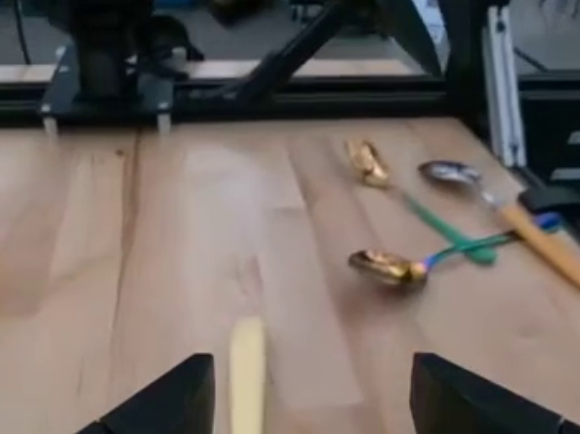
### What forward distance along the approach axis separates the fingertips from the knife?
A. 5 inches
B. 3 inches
A

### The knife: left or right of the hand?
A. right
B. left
B

